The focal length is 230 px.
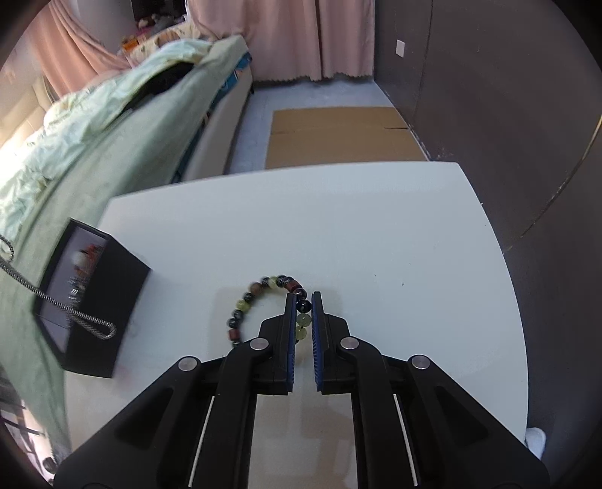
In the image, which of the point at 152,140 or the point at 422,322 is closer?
the point at 422,322

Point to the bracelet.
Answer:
[260,289]

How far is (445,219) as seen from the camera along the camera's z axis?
0.176 metres

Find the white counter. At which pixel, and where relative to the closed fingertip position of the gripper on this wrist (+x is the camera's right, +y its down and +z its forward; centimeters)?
[376, 233], offset (5.9, -4.3, 4.9)

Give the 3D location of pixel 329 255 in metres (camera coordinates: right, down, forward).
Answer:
(0.021, 0.011, 0.174)

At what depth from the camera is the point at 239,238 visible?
0.190 m

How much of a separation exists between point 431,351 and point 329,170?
0.598 feet

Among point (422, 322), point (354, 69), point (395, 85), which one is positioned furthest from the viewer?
point (354, 69)

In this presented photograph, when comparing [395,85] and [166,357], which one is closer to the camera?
[166,357]

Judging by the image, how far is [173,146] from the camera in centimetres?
43.2

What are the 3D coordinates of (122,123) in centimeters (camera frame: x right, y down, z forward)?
(-47.7, -31.2, 41.6)

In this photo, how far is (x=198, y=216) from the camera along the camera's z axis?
0.682 ft

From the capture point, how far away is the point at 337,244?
0.178 metres

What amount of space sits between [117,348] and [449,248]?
11.75 inches

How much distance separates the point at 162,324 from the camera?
0.156m

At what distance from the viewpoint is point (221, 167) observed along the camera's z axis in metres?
0.742

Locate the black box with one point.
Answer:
(94, 301)

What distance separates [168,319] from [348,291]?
14.3 centimetres

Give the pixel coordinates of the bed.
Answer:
(113, 132)

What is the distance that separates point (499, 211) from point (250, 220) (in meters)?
0.662

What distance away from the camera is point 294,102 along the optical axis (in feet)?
3.916
